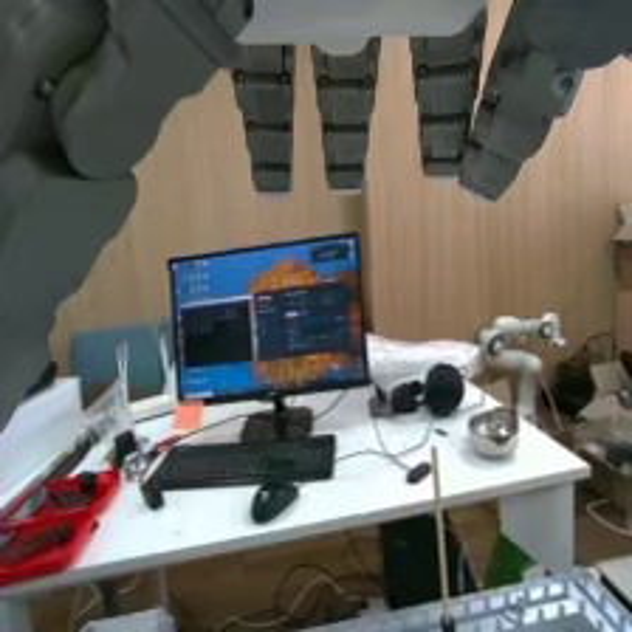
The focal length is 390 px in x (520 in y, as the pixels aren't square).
**Question:** If the metal bowl at (492, 433) were knocked straight sideways toward the closer of the photo's left and right edges, which edge would it head for, right or left?
**Answer:** right

**Question:** If a printer prints this photo starting from its top edge, which of the monitor or the mouse gets printed first?
**Answer:** the monitor

**Question:** If you convert top-origin pixel y to y-up coordinates using y' = height - y, which has the larger y', the monitor or the mouse?
**Answer:** the monitor

